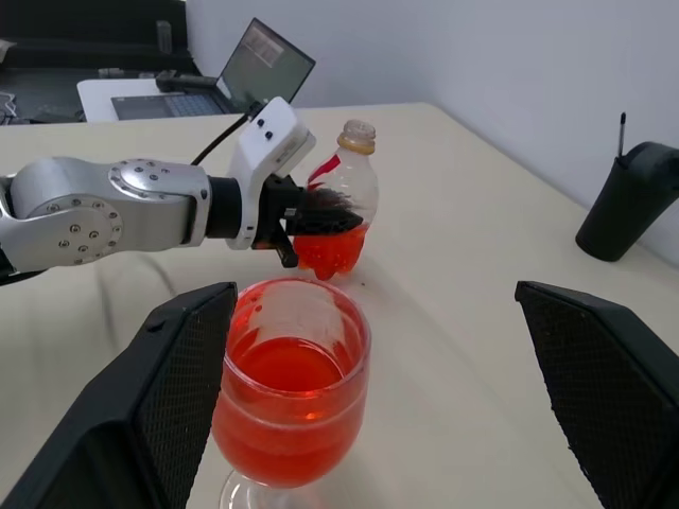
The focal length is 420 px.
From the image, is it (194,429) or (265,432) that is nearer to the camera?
(194,429)

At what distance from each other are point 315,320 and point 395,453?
16.2 cm

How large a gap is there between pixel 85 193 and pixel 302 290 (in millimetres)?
155

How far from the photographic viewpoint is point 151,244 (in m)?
0.300

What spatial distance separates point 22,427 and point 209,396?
28.5 cm

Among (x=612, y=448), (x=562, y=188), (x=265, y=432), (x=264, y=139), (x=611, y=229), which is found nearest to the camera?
(x=612, y=448)

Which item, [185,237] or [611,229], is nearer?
[185,237]

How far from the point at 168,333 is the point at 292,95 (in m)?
1.039

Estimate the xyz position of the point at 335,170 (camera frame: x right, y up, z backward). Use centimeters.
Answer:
(0.1, 7.0, -35.1)

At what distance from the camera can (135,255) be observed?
419 millimetres

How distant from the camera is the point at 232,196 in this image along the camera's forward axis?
0.314 meters

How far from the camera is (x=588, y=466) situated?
76 mm

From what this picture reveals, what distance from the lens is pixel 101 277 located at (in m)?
0.391

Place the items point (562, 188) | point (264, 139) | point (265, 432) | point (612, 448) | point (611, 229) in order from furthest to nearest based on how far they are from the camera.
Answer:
point (562, 188) → point (611, 229) → point (264, 139) → point (265, 432) → point (612, 448)

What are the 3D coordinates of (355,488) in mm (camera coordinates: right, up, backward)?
(15, -160, -284)

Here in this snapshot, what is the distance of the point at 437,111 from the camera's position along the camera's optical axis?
2.891 feet

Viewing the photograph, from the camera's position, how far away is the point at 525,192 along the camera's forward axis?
0.667 m

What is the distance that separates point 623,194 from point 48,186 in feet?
1.957

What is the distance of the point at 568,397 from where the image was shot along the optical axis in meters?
0.083

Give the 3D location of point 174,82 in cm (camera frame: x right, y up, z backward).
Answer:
(-46.5, 50.2, -121.5)

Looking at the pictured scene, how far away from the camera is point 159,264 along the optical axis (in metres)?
0.413

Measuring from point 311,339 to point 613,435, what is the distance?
0.150m

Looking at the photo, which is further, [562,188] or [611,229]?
[562,188]
